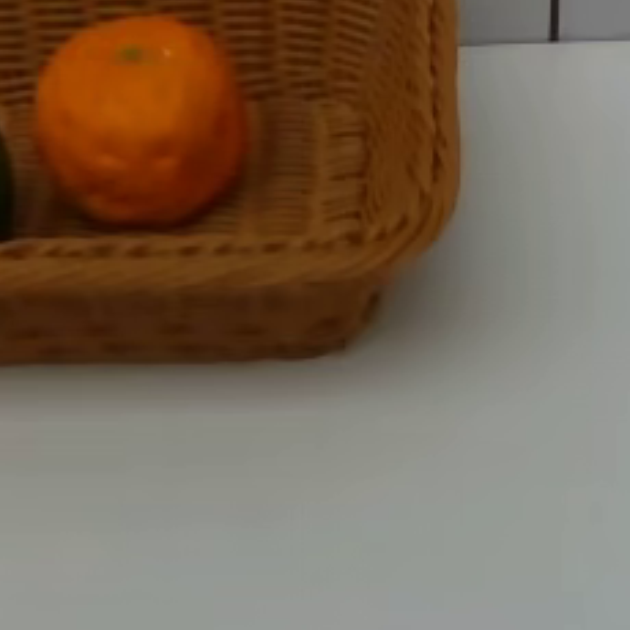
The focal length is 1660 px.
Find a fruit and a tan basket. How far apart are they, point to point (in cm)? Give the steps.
Fruit: at (143, 119), depth ≈ 55.2 cm
Tan basket: at (330, 15), depth ≈ 62.6 cm
Gap across the image ≈ 8.0 cm
Depth gap = 62.6 − 55.2 = 7.4 cm
Total distance = √(gap across the image² + depth gap²) = √(8.0² + 7.4²) = 10.9 cm
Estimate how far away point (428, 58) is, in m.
0.56
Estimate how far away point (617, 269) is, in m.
0.58
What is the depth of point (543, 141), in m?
0.63
